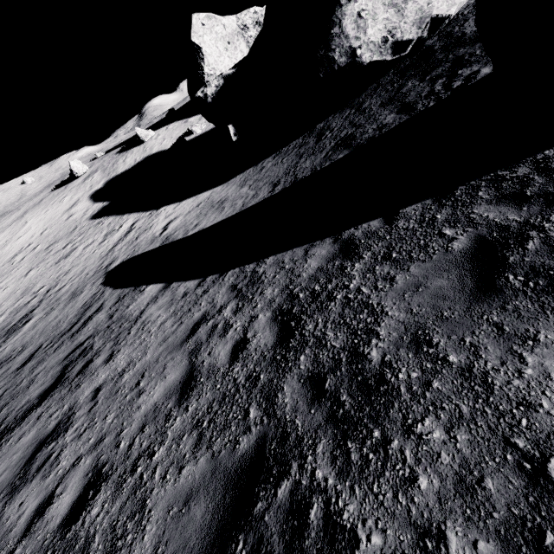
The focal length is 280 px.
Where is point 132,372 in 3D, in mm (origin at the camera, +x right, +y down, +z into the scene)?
(-3445, 2273, 6582)

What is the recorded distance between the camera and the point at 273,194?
38.4ft

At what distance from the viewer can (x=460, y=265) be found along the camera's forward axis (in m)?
3.83

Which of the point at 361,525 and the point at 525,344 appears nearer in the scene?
the point at 361,525

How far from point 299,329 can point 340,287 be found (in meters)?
1.05

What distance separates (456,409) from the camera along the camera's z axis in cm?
257

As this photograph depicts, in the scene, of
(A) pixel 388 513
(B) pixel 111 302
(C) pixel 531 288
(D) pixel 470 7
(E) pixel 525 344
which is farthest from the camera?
(D) pixel 470 7

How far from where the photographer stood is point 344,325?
13.8ft

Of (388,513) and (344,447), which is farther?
(344,447)

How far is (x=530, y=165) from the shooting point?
4539 mm

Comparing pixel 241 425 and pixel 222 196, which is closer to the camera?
pixel 241 425

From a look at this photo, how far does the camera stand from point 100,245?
63.5 ft

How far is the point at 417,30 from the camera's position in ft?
39.1

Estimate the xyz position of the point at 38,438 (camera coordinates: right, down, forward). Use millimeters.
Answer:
(-5451, 3690, 6332)

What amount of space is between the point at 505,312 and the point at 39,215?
38635 mm

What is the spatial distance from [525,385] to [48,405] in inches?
391

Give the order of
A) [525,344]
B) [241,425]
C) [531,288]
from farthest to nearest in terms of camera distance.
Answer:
1. [241,425]
2. [531,288]
3. [525,344]

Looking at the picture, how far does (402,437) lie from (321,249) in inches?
167

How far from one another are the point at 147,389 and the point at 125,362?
73.3 inches

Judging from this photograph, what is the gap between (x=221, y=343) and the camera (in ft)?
18.6

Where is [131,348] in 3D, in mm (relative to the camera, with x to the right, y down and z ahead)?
(-4003, 1960, 7602)

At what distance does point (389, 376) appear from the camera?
3188mm

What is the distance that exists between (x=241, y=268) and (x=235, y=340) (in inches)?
114
